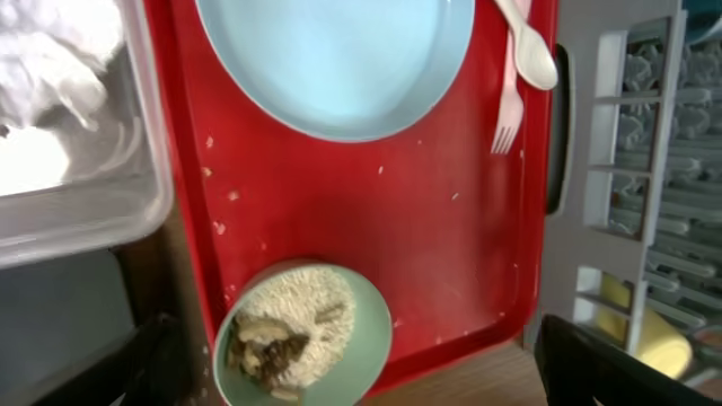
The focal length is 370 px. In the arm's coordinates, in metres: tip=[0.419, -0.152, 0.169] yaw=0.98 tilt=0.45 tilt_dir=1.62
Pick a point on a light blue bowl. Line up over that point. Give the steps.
Light blue bowl: pixel (344, 63)
Where the gripper would land: (269, 204)
Offset right in the image: about 0.054 m
Offset up in the image: about 0.098 m
Image right, in the arm's axes = (cos(yaw), sin(yaw)) = (cos(0.98), sin(0.98)) = (0.557, 0.830)
Image up, in the arm's axes = (-sin(yaw), cos(yaw)) = (-0.830, 0.557)
Move = offset right * image right + offset up * image up = 0.054 * (0.557, 0.830) + 0.098 * (-0.830, 0.557) = (-0.051, 0.099) m
New position = tip + move = (0.419, -0.152) + (-0.051, 0.099) = (0.368, -0.053) m
Length of the move = sqrt((-0.051)^2 + 0.099^2) = 0.111 m
Lined up already (within 0.02 m)? 0.111 >= 0.02, so no
